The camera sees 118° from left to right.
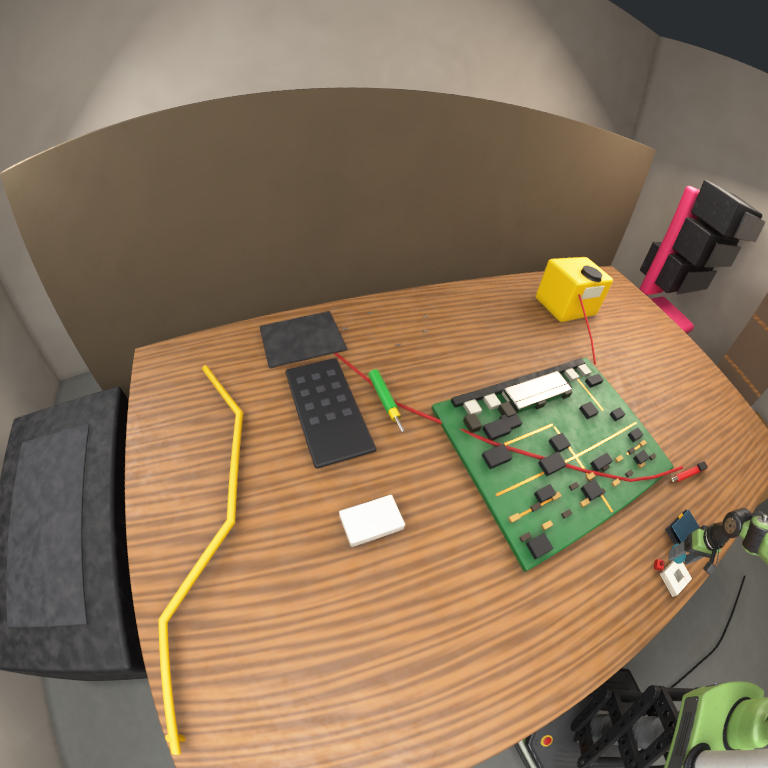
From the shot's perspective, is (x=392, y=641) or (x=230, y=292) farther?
(x=230, y=292)

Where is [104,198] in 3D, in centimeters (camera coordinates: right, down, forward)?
(-100.1, -66.5, 94.9)

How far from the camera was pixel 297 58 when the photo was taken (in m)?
1.297

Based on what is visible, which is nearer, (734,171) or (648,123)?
(734,171)

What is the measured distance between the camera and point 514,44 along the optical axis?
1.493 m

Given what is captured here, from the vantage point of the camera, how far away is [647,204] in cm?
240.7

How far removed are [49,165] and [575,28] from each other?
3008mm

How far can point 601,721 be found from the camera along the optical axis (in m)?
0.730

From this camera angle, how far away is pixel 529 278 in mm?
1733

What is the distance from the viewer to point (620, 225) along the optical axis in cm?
207.4

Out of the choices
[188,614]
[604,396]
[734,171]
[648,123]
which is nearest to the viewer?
[188,614]

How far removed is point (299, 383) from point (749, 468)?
1.884 m

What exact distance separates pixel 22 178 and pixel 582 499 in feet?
6.985

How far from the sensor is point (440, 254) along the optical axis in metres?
1.771

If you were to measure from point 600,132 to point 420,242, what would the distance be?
4.095ft

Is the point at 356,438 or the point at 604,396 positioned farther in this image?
the point at 604,396

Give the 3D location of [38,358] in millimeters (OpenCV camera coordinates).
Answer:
(-2307, -170, 1718)

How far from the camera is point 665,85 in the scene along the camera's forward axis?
5.554 feet

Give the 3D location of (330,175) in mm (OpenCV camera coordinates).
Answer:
(-207, -807, 1274)

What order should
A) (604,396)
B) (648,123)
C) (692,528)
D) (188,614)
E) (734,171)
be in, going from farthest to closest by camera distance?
(648,123) > (734,171) > (604,396) > (692,528) > (188,614)

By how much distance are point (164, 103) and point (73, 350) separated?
1685mm

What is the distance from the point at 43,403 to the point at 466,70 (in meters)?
3.343

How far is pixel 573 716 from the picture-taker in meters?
0.845
